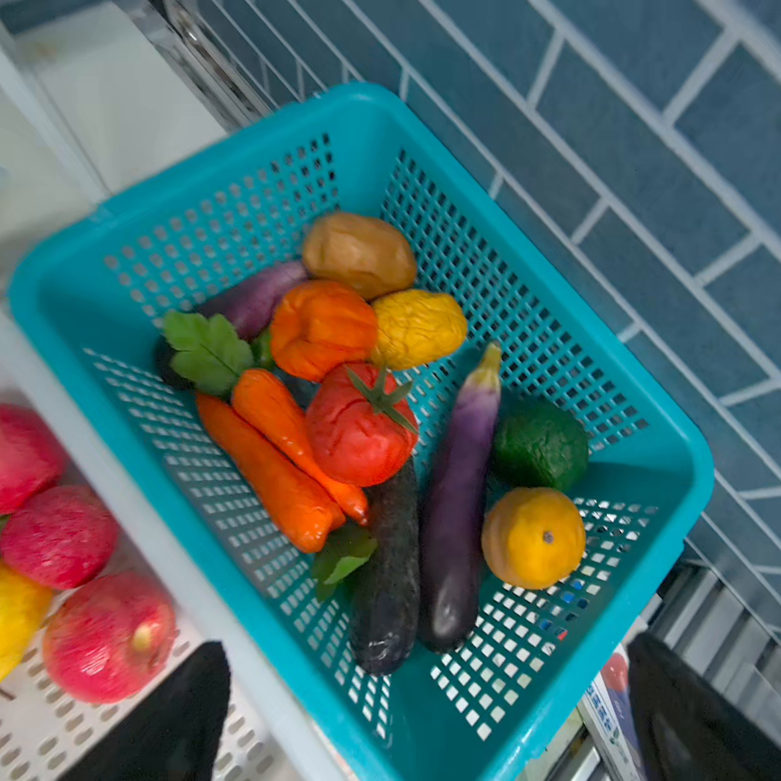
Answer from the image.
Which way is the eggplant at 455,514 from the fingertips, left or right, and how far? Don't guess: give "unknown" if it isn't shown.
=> right: 2.6 cm
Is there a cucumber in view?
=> yep
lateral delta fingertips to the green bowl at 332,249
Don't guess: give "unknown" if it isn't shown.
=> unknown
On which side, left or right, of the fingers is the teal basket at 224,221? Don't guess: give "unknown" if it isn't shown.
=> left
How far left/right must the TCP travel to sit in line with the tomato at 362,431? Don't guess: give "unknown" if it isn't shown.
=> left: 3.2 cm
